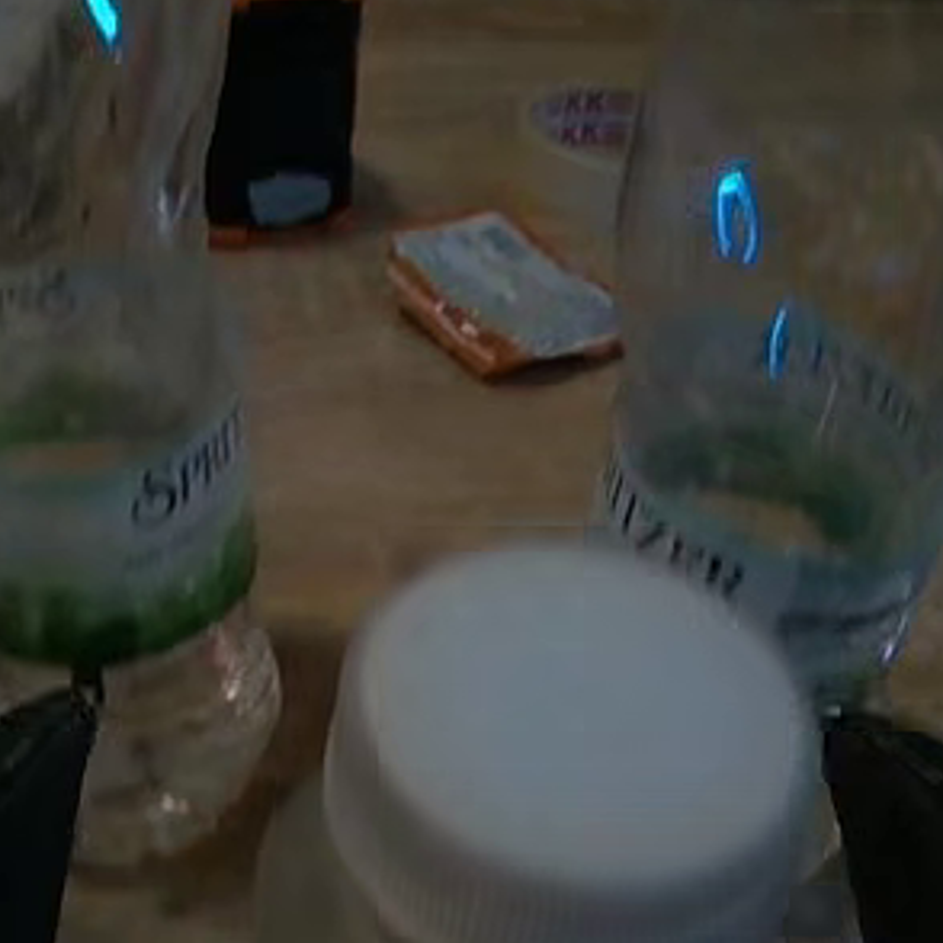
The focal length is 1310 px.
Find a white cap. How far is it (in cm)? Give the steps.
Pixel: (575, 755)
Edges: (333, 726), (808, 821)
Span in the image = sqrt((808 - 333)^2 + (821 - 726)^2) = 484 px
Physical span ≈ 3.6 cm
Distance = focal length * physical span / span in the image = 1310 * 3.6 / 484 = 9.7 cm
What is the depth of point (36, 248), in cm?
18.4
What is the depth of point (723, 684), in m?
0.102
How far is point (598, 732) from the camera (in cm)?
9.6
